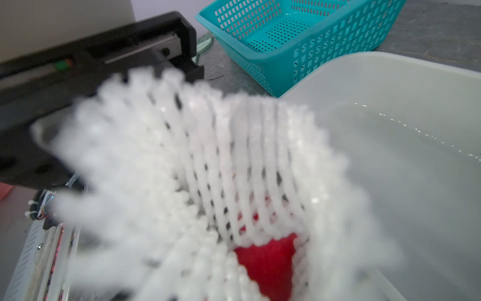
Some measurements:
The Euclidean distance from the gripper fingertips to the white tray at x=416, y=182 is 6.8in.
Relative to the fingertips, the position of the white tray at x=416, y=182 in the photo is higher.
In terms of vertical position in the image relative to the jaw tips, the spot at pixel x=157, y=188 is further up.
